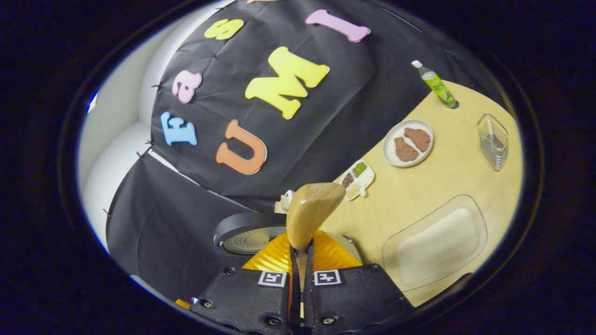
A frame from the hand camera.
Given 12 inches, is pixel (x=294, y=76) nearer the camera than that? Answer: no
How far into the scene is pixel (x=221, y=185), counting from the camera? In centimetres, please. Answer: 80.6 centimetres
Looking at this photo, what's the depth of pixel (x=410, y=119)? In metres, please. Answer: 0.417 metres
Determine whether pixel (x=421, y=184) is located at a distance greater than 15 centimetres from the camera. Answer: yes
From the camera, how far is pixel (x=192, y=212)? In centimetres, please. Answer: 83.4 centimetres
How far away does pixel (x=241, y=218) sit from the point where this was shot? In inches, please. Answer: 9.5 inches
